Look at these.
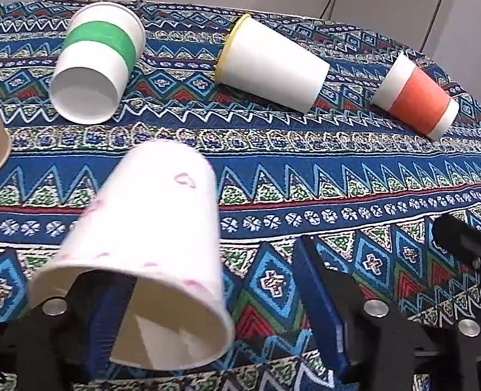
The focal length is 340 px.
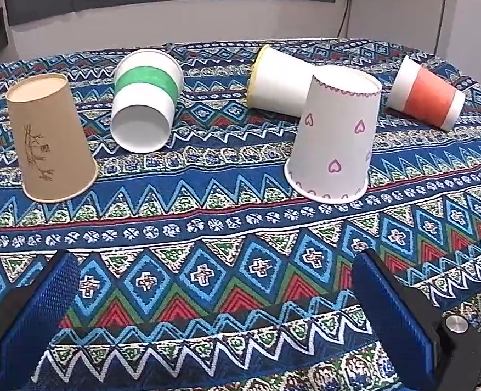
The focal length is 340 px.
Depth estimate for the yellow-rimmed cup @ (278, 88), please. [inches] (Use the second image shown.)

12.8 inches.

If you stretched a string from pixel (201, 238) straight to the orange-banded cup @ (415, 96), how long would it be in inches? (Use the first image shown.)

12.1 inches.

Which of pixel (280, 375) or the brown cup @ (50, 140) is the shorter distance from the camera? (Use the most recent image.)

Pixel (280, 375).

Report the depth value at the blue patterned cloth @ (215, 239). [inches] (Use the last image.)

8.9 inches.

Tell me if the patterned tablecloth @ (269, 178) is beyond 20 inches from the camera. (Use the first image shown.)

No.

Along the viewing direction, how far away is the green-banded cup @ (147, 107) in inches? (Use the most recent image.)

10.3 inches.

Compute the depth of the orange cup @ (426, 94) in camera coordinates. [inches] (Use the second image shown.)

13.5 inches.

